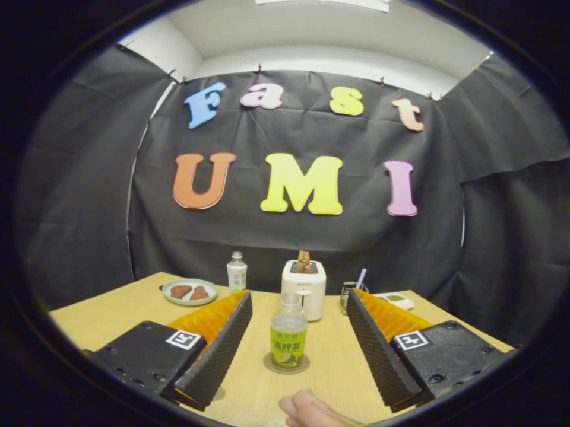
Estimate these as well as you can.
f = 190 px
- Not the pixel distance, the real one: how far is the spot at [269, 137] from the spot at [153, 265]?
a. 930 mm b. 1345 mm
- a
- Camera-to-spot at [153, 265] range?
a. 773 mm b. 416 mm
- a
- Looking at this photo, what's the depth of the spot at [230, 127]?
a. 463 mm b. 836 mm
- b
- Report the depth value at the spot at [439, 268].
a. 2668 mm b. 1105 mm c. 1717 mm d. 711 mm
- d
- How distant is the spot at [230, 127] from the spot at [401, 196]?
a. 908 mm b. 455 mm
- a
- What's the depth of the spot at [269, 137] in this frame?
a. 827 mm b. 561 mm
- a
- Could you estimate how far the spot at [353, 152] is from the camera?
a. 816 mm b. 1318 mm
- a
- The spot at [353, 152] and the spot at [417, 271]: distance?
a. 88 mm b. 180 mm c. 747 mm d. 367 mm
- c
